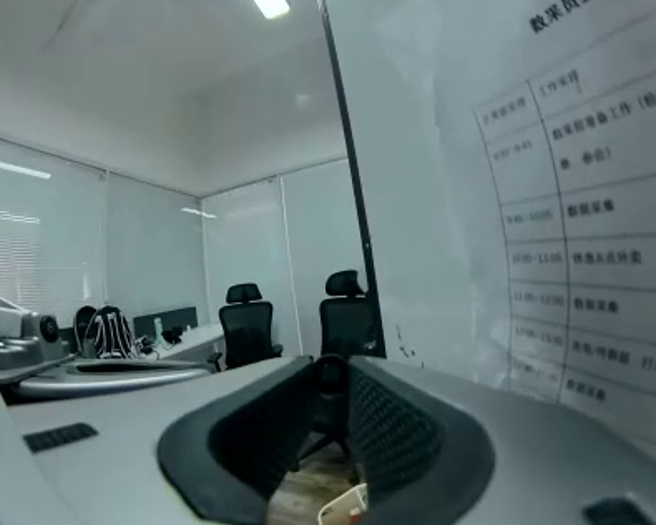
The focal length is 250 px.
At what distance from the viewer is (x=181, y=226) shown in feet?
8.630

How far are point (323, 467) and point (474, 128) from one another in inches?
76.62

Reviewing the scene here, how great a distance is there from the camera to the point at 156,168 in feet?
7.476

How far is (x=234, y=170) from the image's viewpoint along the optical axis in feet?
8.913

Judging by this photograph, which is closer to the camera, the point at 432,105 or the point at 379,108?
the point at 432,105

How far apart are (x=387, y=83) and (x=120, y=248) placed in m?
2.596

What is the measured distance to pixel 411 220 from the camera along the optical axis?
17.7cm

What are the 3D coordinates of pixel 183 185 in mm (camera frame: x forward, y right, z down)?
(2638, -1711, -887)

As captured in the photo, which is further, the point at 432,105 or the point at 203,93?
the point at 203,93

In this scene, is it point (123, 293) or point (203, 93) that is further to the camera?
point (203, 93)

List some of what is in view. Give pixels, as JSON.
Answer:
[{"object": "tray", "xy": [349, 502]}]

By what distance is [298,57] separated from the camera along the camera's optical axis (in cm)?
228.7

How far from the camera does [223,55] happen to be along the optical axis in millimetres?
2064

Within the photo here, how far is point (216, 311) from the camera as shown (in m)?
2.862

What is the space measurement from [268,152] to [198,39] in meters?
1.405

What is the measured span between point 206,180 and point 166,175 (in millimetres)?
509

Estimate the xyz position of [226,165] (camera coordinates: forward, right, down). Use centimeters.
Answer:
(273.6, -121.4, -114.4)

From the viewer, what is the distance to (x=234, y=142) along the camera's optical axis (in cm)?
268.0
